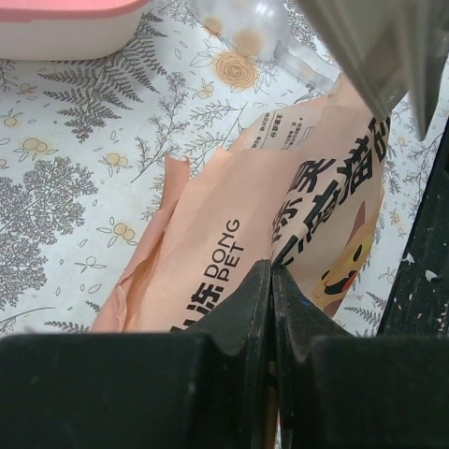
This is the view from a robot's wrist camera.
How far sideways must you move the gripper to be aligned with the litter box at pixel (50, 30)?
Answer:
left: 0.158 meters
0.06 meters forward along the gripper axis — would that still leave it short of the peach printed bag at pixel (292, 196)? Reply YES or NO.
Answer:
NO
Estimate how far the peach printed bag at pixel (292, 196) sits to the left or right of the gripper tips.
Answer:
right: 0.009 meters
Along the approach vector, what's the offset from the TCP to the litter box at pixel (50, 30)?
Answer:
0.188 meters
